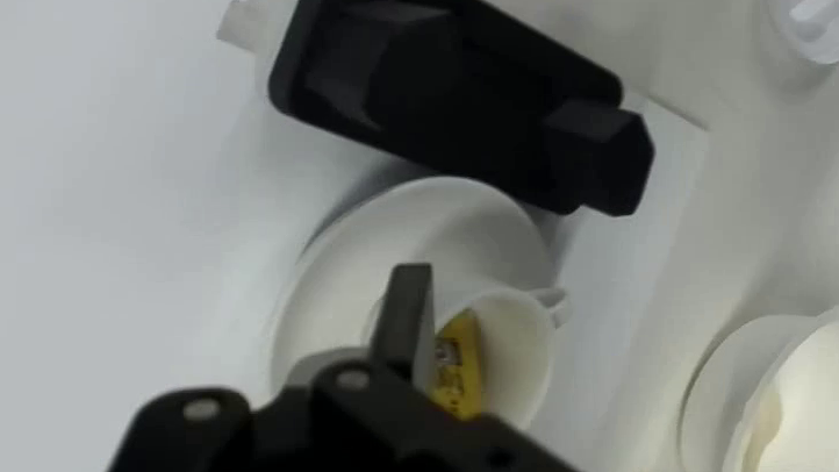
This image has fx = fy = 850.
Find a yellow packet and give the pixel.

(459, 366)

is there a white plate here

yes

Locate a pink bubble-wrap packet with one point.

no pink bubble-wrap packet visible

Give the pixel coordinates of a white mug.

(523, 342)

